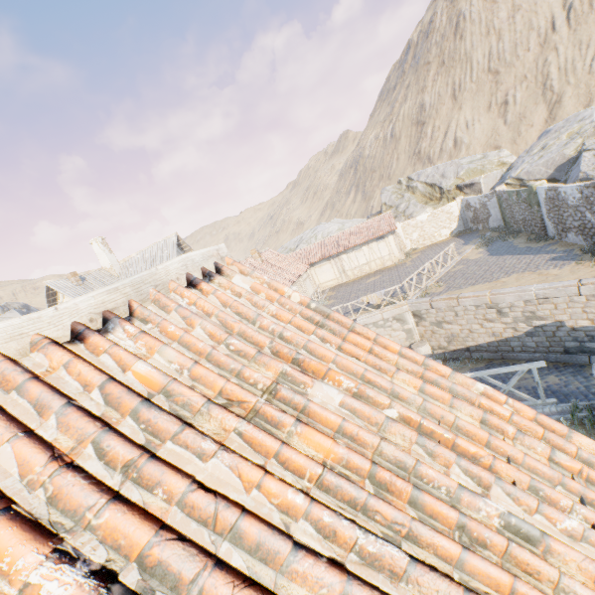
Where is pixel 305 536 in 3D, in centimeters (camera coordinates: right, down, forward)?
(3, 93, 123)

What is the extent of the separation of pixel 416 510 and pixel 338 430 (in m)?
0.49

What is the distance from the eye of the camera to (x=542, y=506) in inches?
64.8

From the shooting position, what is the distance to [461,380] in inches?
98.5

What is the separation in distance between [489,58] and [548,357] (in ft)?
201

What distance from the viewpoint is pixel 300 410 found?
5.75 ft

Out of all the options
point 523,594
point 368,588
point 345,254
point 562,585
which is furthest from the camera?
point 345,254

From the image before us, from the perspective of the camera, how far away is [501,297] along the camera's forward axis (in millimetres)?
13985

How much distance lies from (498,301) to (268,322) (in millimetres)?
14948

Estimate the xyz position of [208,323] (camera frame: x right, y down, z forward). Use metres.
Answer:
(-0.59, 0.17, 2.10)

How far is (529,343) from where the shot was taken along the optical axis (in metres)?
14.0

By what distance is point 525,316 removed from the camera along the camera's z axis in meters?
13.6

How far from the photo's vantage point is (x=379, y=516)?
4.47 ft

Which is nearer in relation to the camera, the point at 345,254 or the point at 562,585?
the point at 562,585

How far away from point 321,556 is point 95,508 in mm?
810

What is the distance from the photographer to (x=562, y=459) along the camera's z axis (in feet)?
6.70

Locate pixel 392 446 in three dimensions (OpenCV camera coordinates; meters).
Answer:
(0.51, 0.79, 1.68)

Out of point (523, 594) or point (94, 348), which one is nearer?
point (523, 594)

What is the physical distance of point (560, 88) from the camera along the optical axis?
133ft

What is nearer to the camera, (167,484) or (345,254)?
(167,484)

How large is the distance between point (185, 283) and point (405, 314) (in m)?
17.0

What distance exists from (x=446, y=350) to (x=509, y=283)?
15.2 feet

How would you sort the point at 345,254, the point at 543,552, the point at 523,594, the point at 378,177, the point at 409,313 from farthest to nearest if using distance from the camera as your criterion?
the point at 378,177, the point at 345,254, the point at 409,313, the point at 543,552, the point at 523,594
